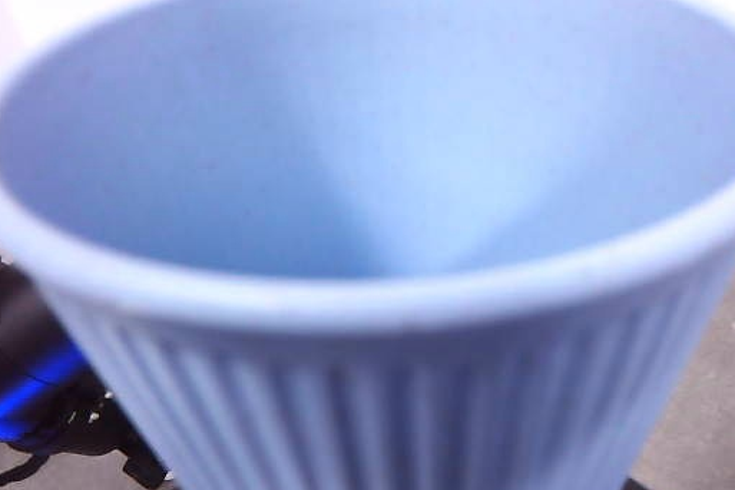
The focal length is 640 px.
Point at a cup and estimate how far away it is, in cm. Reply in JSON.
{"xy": [391, 258], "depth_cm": 12.3}
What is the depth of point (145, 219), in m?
0.09
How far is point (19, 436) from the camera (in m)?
0.36
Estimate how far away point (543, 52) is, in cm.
9.7
